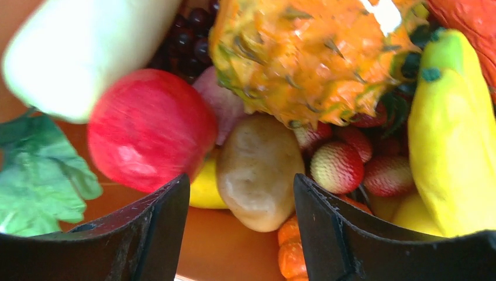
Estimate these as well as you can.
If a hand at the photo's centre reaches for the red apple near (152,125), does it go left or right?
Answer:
Left
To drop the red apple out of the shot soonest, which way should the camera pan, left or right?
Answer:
Right
